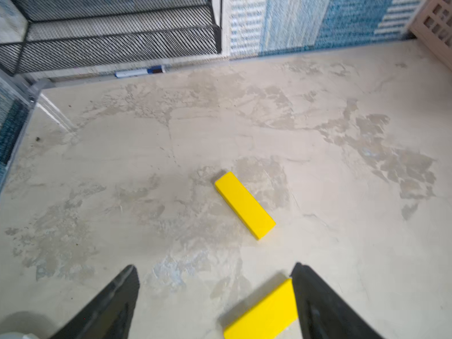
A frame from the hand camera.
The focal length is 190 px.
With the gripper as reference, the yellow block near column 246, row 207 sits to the right.
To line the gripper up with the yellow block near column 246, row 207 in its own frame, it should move 0.03 meters right and 0.07 meters down.
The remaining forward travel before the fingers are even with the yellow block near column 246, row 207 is 0.14 meters.
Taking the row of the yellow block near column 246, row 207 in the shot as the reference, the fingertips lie below it.
